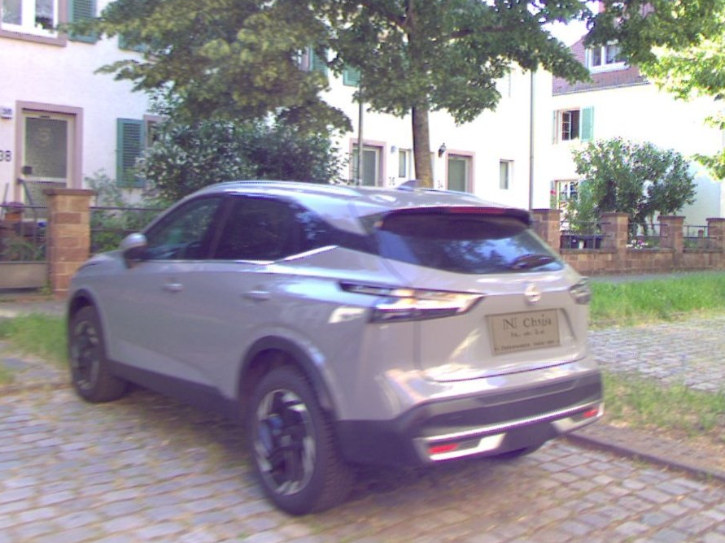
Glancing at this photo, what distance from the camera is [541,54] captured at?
12936 mm

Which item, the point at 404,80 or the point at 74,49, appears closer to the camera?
the point at 404,80

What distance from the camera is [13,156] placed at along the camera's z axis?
48.5 ft

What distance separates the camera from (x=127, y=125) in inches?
636

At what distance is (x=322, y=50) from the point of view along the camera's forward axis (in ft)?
32.2

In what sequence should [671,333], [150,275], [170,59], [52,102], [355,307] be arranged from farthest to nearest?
1. [52,102]
2. [671,333]
3. [170,59]
4. [150,275]
5. [355,307]

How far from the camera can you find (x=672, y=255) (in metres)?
22.8

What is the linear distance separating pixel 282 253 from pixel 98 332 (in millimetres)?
2205

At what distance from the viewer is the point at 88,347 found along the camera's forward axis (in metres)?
6.07

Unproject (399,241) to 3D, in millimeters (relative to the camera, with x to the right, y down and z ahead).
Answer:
(175, -145, 3880)

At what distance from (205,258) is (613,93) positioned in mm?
28959

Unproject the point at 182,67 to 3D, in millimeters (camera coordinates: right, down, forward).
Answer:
(-2139, -2326, 9433)

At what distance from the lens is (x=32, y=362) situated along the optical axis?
686 cm

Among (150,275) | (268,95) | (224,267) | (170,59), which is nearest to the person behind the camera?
(224,267)

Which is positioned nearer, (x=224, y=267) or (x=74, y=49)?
(x=224, y=267)

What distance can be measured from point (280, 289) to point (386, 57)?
19.9 ft

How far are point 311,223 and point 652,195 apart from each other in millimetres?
24840

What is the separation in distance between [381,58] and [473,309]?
20.6 feet

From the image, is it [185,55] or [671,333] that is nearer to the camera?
[185,55]

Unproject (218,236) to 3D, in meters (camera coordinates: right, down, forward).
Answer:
(-0.88, -0.21, 4.88)

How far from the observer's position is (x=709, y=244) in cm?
2527

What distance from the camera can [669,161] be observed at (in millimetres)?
27753

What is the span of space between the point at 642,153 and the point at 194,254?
83.1 feet
